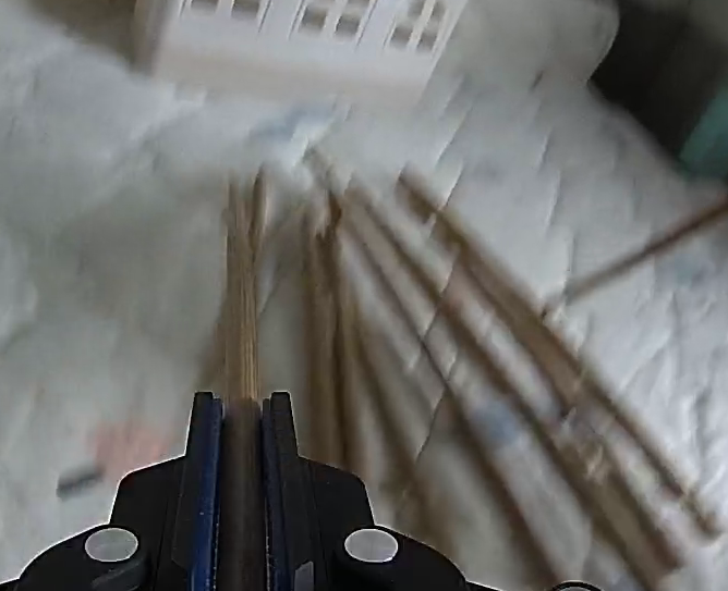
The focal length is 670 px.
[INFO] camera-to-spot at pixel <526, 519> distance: 22.4cm
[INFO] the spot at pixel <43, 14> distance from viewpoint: 33.9cm
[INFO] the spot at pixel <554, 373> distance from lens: 28.7cm
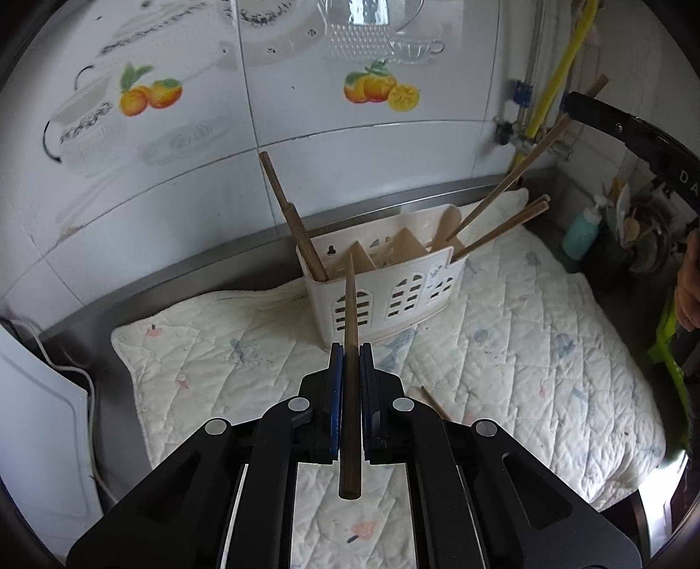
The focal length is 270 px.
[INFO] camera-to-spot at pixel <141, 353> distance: 30.2cm
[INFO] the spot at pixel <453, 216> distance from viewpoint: 30.9cm
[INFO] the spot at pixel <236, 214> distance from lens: 29.2cm
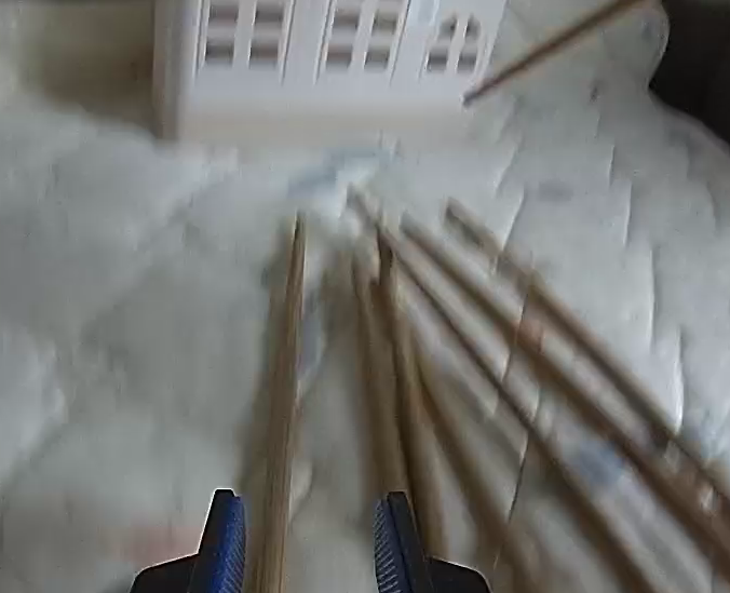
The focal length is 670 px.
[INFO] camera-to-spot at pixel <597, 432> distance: 22.5cm
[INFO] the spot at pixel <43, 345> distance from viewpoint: 20.4cm
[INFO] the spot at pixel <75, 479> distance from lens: 16.7cm
